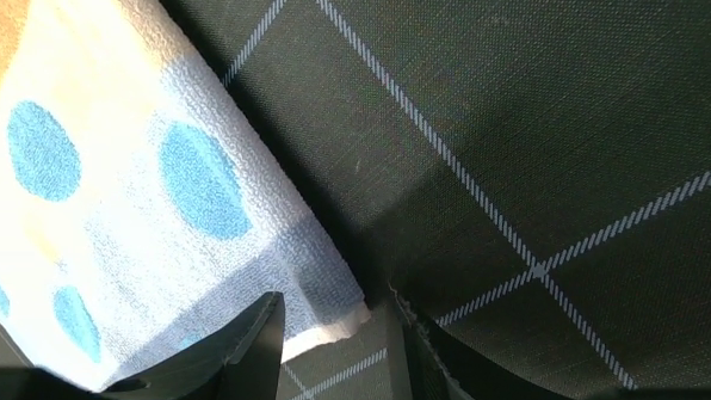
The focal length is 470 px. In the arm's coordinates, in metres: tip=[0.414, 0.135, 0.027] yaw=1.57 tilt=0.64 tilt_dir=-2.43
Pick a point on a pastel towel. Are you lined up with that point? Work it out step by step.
Pastel towel: at (129, 213)
Going straight down, the gripper lands at: (338, 299)
Error right in the picture ≈ -0.099 m
Error up in the picture ≈ 0.013 m
Picture right, in the arm's axes = (cos(yaw), sin(yaw)) = (cos(1.57), sin(1.57)) = (0.001, 1.000)
Picture up, in the arm's axes = (-sin(yaw), cos(yaw)) = (-1.000, 0.001)
Move = error right × picture right + error up × picture up = -0.099 × (0.001, 1.000) + 0.013 × (-1.000, 0.001) = (-0.013, -0.099) m
Goal = tip + move = (0.414, 0.135) + (-0.013, -0.099) = (0.401, 0.036) m
Length of the move = √((-0.013)² + (-0.099)²) = 0.100 m
Lined up (within 0.02 m)? 0.100 ≥ 0.02, so no
